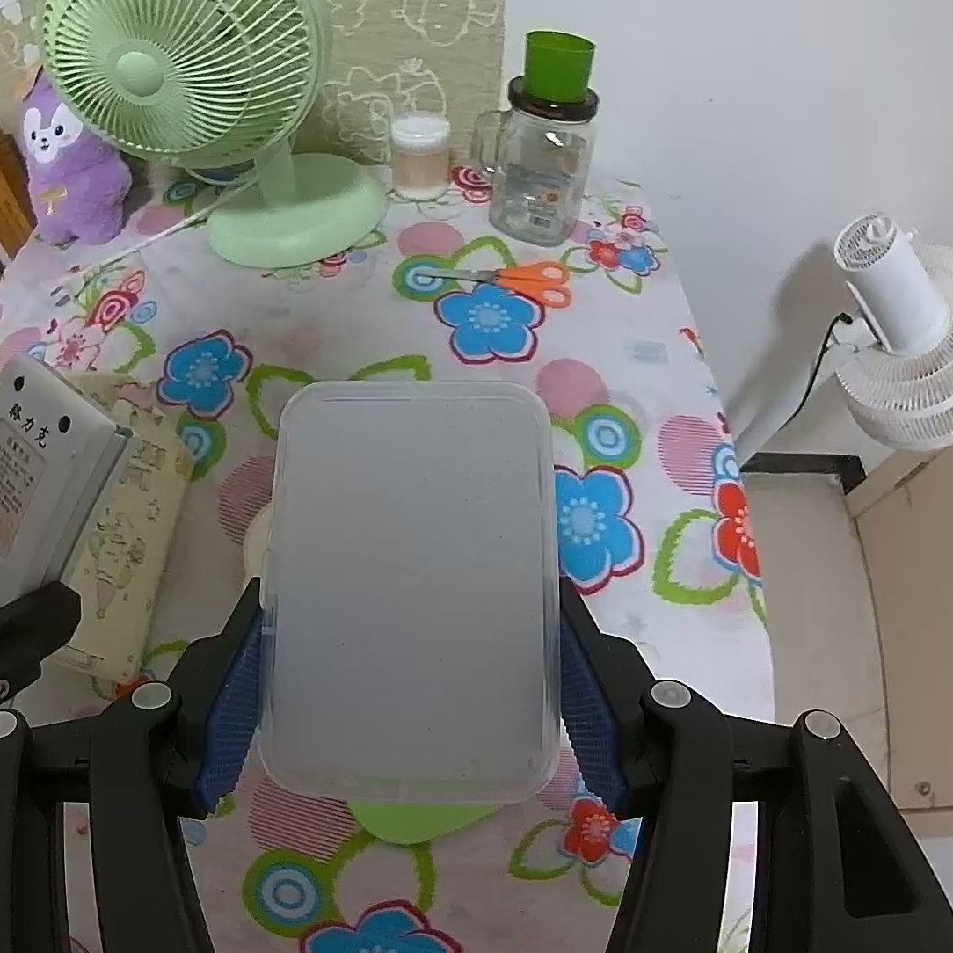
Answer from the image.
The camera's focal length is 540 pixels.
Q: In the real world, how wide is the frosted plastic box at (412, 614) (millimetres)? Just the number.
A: 56
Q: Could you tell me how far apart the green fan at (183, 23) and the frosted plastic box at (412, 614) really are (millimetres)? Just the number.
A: 321
